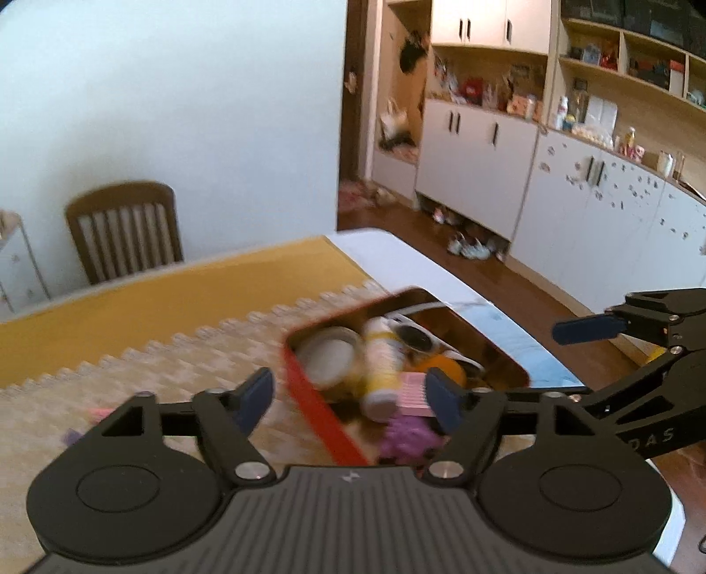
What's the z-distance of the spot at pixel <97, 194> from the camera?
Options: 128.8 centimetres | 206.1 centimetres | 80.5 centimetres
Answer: 80.5 centimetres
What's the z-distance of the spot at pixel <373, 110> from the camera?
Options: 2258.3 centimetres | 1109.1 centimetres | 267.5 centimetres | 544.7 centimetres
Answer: 267.5 centimetres
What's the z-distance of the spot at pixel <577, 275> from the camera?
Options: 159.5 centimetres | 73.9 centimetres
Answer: 159.5 centimetres
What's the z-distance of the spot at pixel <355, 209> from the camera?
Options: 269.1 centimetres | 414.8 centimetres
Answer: 269.1 centimetres
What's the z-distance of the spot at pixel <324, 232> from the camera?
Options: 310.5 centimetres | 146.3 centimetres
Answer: 146.3 centimetres
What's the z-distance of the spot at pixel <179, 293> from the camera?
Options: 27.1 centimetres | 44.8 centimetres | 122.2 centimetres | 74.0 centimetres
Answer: 44.8 centimetres
